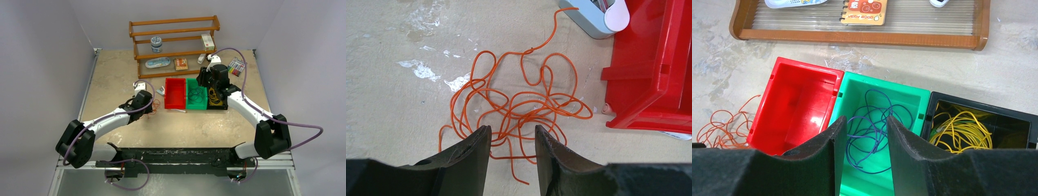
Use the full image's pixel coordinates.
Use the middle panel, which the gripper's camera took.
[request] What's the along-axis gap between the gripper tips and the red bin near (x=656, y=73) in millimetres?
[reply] 19 mm.
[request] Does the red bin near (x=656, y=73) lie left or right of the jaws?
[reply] Right.
